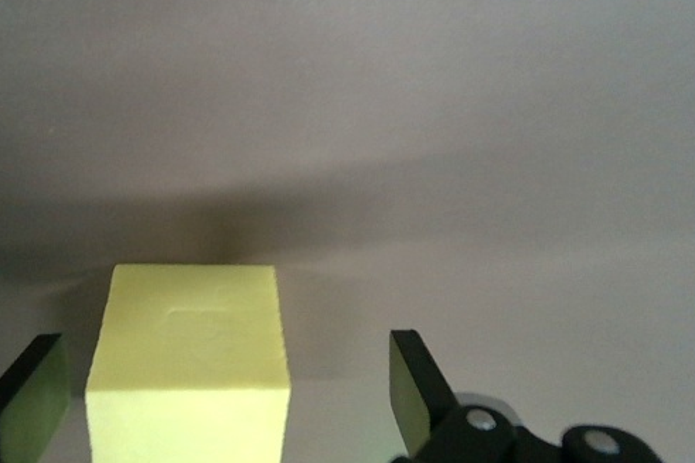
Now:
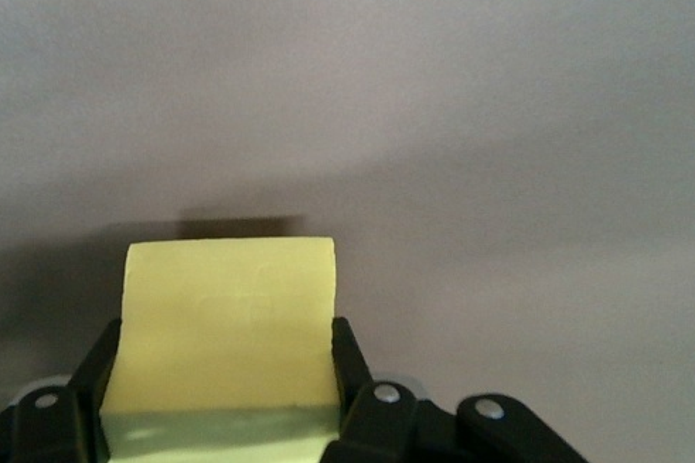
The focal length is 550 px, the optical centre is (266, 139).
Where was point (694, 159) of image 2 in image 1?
out of view
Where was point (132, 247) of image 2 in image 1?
moved
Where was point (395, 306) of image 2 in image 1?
out of view
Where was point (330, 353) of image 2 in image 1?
on the gripper
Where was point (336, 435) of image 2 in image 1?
on the gripper
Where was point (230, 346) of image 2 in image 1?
out of view
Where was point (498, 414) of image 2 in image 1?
on the gripper
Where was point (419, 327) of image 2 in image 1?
out of view
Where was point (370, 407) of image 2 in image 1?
on the gripper
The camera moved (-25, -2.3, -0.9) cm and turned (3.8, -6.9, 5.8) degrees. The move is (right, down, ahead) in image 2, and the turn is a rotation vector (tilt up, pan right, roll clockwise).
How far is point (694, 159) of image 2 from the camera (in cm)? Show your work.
Same point in image 1: out of view, so can't triangulate
Estimated depth ≈ 18.8 cm
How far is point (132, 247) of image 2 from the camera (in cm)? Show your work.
Same point in image 1: it moved, so can't triangulate
Estimated depth ≈ 16.1 cm
